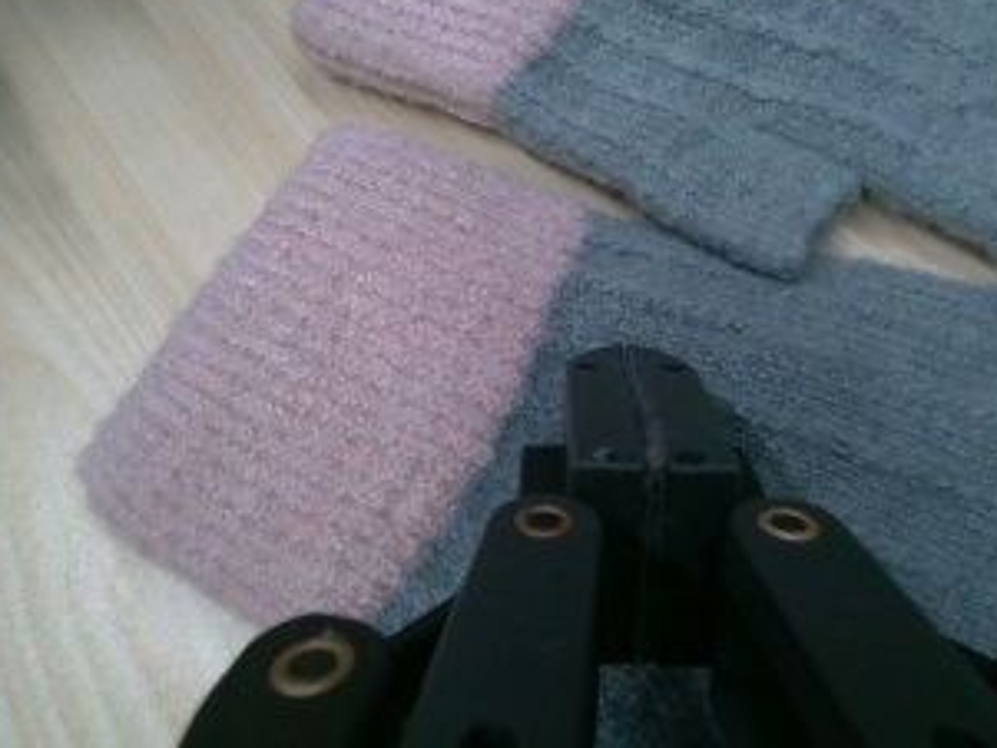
1. Edge to edge, how wide is the pink cloth at pixel column 286, row 455? [cm] Round it.
Roughly 8 centimetres.
2. Range to the pink cloth at pixel column 286, row 455? [cm] Round it.
Roughly 11 centimetres.
3. Judging from the image, how far is the pink cloth at pixel column 286, row 455 from the glove at pixel column 750, row 84? [cm] Round it.
Roughly 10 centimetres.
